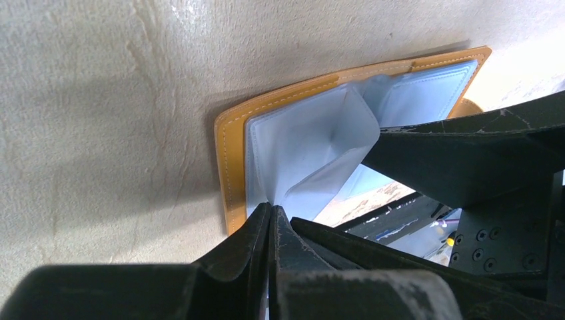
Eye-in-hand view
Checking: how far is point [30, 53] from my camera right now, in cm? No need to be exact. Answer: 7
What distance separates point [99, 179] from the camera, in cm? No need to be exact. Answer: 10
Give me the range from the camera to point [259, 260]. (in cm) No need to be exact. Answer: 8
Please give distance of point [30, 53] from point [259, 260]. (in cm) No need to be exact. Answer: 8
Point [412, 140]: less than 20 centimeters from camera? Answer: yes
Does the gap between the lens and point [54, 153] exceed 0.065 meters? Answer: yes
